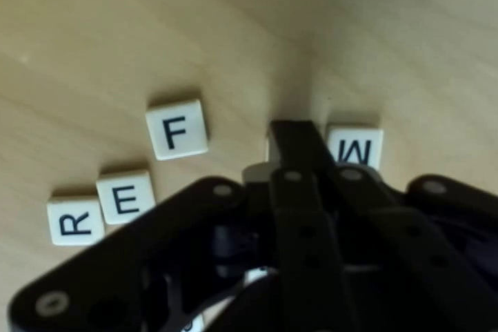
Width across the small white square letter tile at column 74, row 212, please.
About 1.9 cm.
